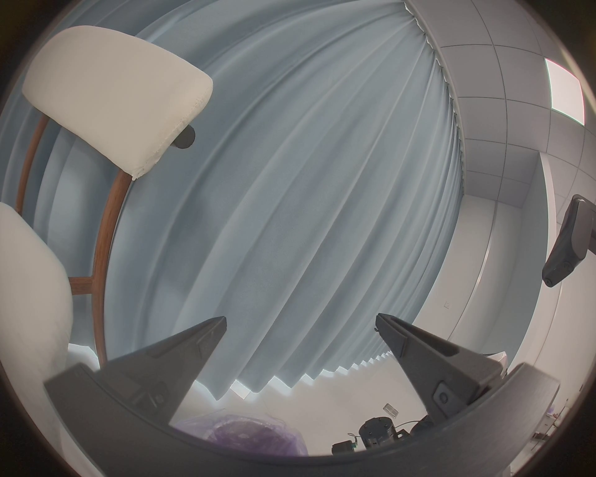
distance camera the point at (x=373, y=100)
41.0 cm

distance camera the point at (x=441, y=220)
111.5 cm

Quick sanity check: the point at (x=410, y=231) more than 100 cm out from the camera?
No

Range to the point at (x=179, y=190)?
26.3 cm

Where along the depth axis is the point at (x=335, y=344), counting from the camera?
71.6 cm

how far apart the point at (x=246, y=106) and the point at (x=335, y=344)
98.7 cm

